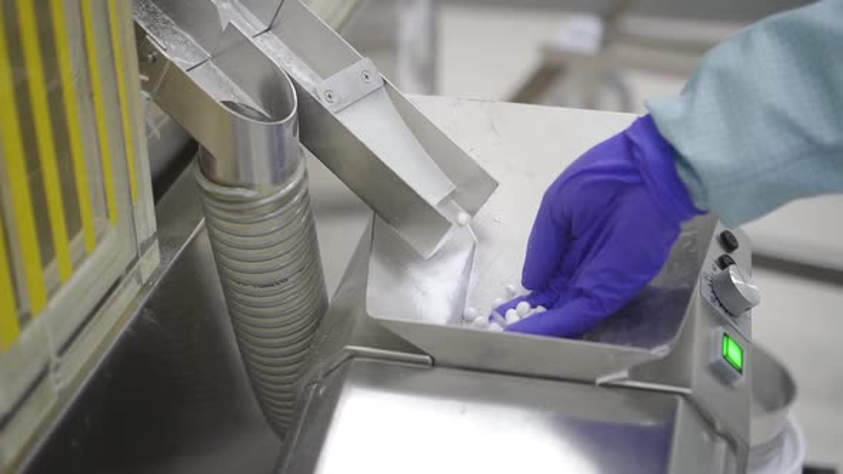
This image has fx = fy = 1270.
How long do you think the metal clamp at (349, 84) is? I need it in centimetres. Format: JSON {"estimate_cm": 4.9}
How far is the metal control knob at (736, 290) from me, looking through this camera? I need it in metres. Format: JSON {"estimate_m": 0.935}
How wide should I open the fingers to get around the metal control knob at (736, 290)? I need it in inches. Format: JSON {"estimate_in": 1.2}
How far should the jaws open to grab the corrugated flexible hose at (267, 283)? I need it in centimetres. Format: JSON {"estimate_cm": 7.4}
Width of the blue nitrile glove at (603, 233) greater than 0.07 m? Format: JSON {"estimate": true}
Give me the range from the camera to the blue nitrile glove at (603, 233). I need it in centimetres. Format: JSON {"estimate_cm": 90.5}
